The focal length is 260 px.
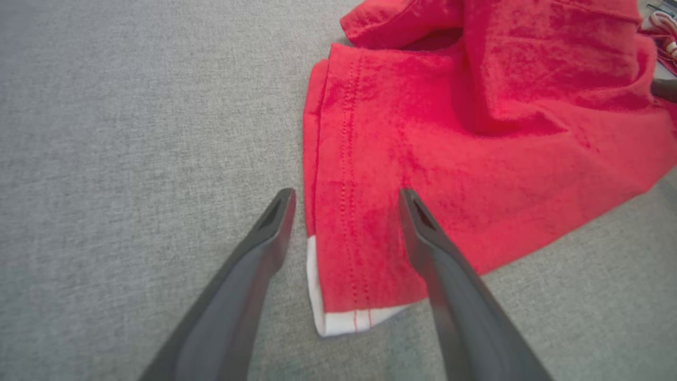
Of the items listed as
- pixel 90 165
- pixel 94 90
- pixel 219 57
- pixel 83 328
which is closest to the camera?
pixel 83 328

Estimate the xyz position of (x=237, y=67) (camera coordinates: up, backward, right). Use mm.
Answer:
(67, -150, -58)

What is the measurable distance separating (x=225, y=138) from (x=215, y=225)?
0.144 ft

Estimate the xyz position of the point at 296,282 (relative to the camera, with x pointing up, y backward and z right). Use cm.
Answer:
(-3.9, -9.9, -1.6)

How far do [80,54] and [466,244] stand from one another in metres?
0.228

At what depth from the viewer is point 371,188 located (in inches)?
4.63

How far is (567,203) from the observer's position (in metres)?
0.122

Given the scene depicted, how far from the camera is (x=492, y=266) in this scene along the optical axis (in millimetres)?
112

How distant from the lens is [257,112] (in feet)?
0.442

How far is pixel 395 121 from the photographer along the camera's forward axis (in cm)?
13.9

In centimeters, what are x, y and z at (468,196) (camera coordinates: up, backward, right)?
(-0.7, -11.7, 6.0)

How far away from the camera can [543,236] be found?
0.120 metres

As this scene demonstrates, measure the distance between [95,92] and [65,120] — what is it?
20 mm

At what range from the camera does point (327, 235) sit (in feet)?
0.339

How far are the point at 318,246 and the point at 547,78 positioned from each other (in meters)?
0.165

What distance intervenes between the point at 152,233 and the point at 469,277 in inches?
4.35

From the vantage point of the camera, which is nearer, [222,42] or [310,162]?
[310,162]

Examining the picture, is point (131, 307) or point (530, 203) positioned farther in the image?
point (530, 203)

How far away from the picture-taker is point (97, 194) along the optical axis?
0.331 feet

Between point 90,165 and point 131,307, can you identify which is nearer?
point 131,307

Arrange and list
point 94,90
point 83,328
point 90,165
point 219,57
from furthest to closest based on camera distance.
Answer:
point 219,57, point 94,90, point 90,165, point 83,328

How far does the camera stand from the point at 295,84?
15.0 cm

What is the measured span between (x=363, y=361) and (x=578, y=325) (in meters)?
0.107
